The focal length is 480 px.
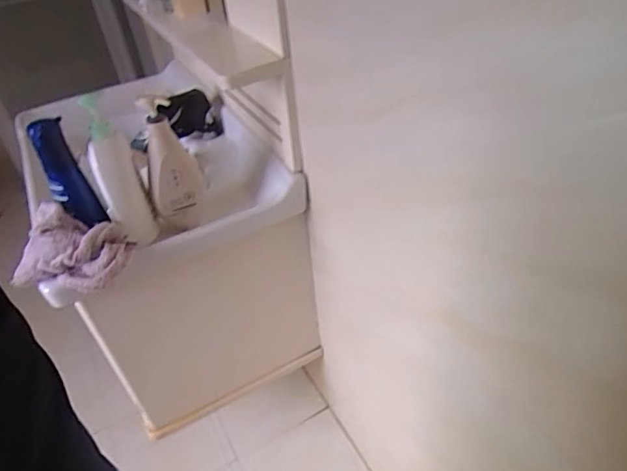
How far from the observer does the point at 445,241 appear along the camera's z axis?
57.8cm

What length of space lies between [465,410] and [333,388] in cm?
80.9

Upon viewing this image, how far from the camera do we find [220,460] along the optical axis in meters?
1.392

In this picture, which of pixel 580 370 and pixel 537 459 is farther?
pixel 537 459

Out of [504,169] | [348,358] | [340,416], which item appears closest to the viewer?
[504,169]

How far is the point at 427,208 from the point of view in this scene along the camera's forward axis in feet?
1.922

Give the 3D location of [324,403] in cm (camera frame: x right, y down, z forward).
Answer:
(3.4, 53.2, 151.8)

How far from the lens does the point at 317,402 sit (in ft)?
4.967

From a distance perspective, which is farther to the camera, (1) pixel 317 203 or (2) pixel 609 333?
(1) pixel 317 203

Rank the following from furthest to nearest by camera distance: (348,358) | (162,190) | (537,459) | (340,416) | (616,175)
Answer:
1. (340,416)
2. (348,358)
3. (162,190)
4. (537,459)
5. (616,175)

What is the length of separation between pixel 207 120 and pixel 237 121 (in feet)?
0.248

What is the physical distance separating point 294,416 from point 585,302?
1.228 metres

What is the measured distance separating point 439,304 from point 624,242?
11.18 inches

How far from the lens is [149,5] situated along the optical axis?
1.172 meters

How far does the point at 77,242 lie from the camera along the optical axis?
2.556ft

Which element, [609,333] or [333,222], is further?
[333,222]

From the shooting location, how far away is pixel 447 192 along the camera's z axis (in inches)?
21.14

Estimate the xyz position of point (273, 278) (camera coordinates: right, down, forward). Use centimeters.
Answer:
(-9.0, 9.6, 107.6)

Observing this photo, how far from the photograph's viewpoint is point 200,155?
46.20 inches

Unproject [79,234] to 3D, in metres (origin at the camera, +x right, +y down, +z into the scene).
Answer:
(-0.384, -0.002, 0.783)

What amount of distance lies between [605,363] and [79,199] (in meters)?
0.800

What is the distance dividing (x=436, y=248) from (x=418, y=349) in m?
0.218

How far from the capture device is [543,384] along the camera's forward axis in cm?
50.7
